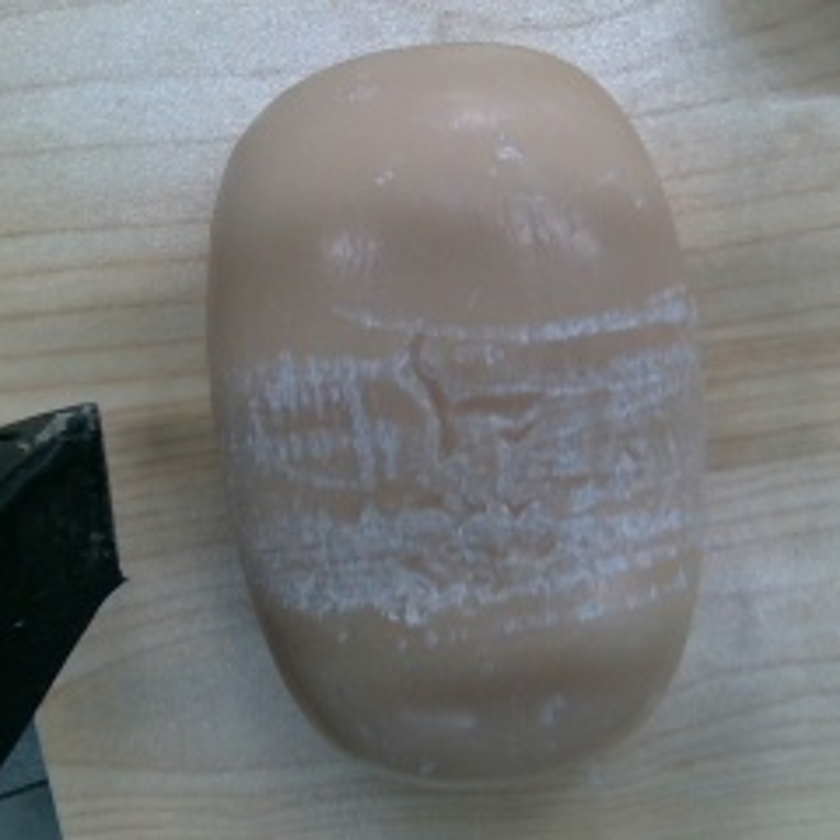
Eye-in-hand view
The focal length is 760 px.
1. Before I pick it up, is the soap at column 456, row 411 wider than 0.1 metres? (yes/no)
No
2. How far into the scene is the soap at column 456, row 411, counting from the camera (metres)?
0.079 metres
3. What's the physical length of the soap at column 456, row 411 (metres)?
0.083 metres
